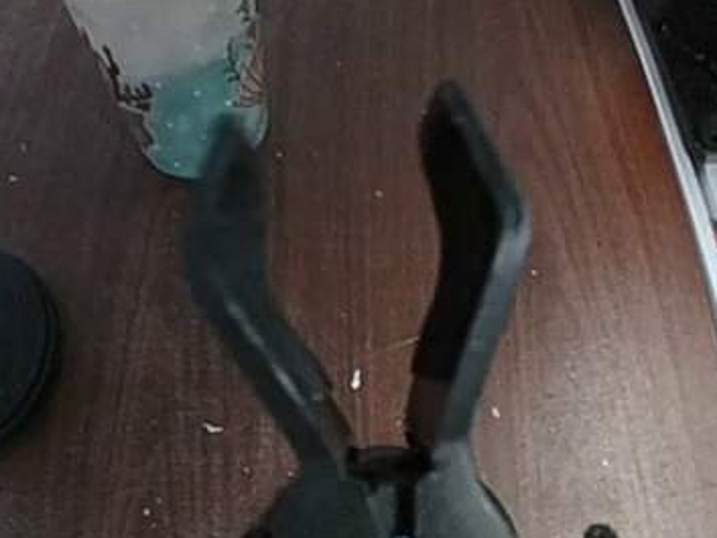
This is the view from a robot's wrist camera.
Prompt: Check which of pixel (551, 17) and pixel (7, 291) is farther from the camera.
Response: pixel (551, 17)

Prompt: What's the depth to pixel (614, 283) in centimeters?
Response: approximately 32.7 cm

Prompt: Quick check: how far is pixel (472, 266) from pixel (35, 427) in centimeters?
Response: approximately 28.1 cm

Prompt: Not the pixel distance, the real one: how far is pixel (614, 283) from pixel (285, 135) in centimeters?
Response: approximately 19.5 cm

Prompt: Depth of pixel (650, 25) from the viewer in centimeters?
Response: approximately 40.3 cm

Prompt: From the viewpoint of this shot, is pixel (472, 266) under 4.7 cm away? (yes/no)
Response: no

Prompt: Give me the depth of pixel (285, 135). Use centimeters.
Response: approximately 37.6 cm

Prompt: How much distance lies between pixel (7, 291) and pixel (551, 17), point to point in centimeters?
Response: approximately 36.8 cm

